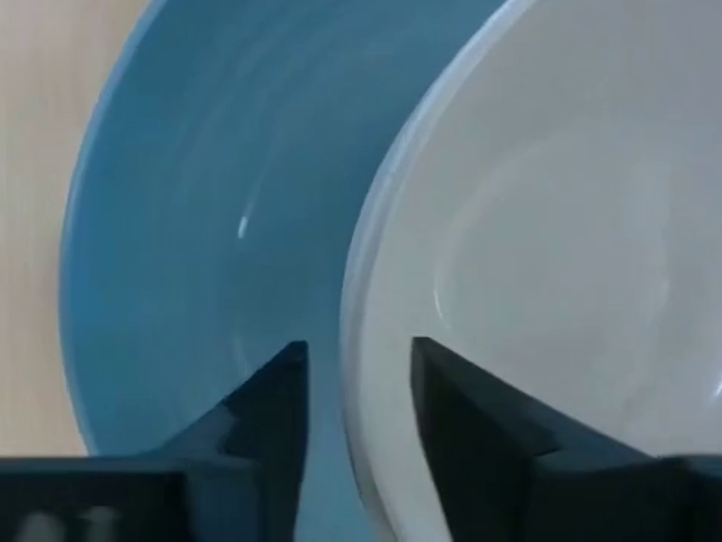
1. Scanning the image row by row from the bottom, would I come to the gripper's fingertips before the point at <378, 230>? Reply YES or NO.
YES
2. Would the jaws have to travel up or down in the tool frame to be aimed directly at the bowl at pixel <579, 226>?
up
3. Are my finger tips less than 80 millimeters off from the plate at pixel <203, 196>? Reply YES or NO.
YES
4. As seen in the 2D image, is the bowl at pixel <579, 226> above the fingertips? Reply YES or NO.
YES
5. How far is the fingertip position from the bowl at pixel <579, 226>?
around 74 millimeters
